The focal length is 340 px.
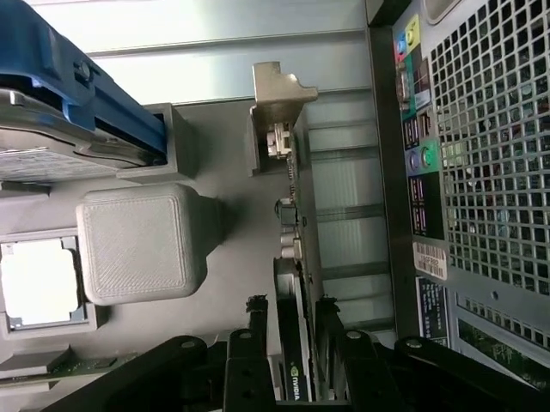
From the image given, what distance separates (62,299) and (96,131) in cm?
13.7

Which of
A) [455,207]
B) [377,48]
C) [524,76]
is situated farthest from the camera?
[377,48]

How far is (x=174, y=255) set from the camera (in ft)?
0.265

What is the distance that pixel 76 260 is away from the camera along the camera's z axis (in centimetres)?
20.5

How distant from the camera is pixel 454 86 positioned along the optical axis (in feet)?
0.513

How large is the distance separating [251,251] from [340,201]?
6.9cm

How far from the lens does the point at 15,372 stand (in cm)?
19.2

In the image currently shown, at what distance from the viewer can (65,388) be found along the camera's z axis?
0.217 metres

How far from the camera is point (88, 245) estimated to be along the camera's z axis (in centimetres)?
8.1

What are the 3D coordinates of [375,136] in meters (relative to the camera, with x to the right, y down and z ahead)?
(0.068, -0.049, 0.226)

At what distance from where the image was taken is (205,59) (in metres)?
0.222

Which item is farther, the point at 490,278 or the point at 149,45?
the point at 149,45

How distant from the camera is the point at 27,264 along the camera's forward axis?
0.201 meters

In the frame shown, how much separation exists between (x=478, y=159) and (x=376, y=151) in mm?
85

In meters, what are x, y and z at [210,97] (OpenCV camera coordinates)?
(-0.042, -0.075, 0.223)

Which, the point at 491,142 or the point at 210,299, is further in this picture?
the point at 210,299

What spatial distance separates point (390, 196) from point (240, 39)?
14.2cm
